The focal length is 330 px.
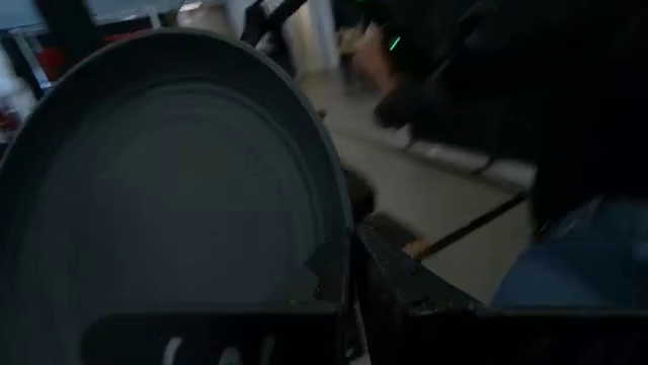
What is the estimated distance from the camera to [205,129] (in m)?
0.133

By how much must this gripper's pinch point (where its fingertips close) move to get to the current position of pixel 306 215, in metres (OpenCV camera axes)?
(-0.018, -0.008, 0.018)

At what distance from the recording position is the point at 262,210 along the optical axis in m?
0.132

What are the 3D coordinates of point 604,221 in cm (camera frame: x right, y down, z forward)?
(45.8, 5.9, 53.3)

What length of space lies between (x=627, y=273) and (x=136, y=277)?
0.654 meters

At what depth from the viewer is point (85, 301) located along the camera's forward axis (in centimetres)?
13.2

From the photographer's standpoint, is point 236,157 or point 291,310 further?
point 236,157

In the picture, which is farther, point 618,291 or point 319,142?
point 618,291

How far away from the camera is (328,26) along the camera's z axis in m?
5.143

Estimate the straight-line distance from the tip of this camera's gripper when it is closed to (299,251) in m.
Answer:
0.030

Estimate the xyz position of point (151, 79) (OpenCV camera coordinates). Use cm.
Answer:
(-7.1, -4.3, 13.2)

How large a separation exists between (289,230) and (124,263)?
7.1 cm

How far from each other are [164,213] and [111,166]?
29 millimetres

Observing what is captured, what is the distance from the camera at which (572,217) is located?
0.588 metres

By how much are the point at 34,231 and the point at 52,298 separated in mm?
29

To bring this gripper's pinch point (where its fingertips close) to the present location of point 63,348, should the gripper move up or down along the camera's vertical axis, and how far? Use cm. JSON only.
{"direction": "down", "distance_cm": 4.5}

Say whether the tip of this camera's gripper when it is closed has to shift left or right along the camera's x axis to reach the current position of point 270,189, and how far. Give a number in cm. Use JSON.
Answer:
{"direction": "left", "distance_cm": 3.2}

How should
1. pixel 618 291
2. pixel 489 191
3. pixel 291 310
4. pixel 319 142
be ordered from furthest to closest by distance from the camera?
pixel 489 191 → pixel 618 291 → pixel 319 142 → pixel 291 310

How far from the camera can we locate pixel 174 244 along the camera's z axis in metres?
0.135

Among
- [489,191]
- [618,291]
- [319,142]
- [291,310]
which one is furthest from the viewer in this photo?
[489,191]

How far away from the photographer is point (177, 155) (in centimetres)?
13.4

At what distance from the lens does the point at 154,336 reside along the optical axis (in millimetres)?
35

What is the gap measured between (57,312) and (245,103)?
0.113 meters

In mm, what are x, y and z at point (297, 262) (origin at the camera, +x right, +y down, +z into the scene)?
(-12, 30, 130)

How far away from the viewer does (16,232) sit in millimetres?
137

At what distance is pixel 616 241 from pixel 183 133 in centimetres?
64.9

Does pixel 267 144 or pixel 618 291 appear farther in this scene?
pixel 618 291
